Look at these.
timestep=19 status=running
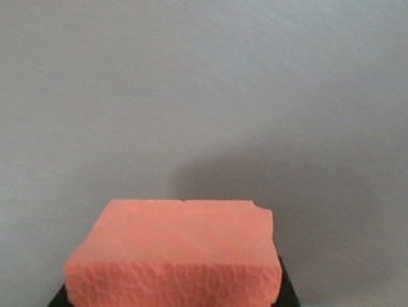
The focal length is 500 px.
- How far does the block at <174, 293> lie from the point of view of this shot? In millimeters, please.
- 126 mm
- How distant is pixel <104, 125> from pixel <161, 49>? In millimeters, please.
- 41 mm
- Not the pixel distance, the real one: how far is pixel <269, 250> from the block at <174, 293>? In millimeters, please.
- 27 mm
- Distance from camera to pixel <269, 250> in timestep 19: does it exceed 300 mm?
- No
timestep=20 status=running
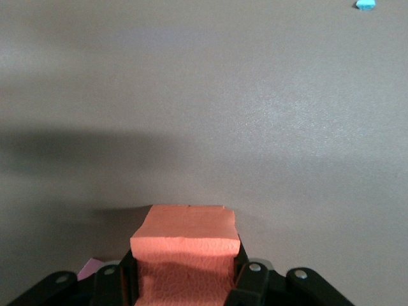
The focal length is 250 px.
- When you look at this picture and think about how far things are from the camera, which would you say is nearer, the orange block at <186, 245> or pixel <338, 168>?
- The orange block at <186, 245>
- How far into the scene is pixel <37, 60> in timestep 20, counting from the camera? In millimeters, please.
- 172 mm
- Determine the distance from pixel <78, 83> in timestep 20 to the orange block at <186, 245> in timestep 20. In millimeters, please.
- 136 mm
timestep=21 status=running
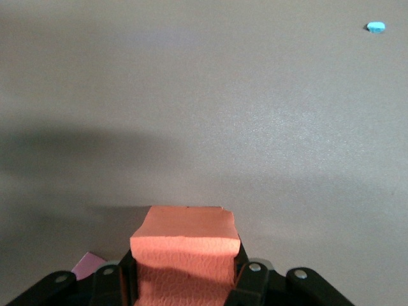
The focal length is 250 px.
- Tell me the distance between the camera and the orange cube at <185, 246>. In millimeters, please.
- 119 mm
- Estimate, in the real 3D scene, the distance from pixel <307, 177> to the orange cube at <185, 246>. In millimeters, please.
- 116 mm
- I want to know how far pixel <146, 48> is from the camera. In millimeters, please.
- 176 mm
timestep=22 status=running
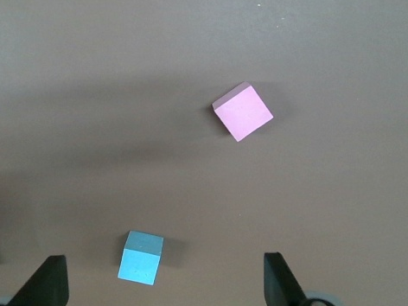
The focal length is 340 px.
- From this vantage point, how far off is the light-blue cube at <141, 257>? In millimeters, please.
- 553 mm
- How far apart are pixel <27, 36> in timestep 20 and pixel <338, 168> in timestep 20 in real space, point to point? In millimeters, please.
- 244 mm
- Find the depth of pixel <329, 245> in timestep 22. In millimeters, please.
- 617 mm
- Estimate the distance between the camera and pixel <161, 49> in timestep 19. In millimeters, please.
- 212 mm
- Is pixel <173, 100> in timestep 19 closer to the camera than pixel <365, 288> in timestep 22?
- Yes
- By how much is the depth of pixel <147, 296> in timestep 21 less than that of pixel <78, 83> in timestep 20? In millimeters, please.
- 52 mm
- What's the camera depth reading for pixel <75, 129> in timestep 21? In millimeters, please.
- 175 mm
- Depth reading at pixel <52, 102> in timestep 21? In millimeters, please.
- 173 mm
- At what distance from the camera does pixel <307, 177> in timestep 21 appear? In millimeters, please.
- 189 mm
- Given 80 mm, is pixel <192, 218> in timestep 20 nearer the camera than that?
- No
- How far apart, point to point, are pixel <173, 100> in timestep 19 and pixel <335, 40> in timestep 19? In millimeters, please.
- 74 mm
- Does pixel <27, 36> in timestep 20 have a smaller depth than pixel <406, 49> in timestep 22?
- Yes
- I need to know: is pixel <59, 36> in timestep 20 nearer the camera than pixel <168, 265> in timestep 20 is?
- No
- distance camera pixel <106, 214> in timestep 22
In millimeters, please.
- 590 mm
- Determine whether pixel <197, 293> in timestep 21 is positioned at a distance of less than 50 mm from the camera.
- No
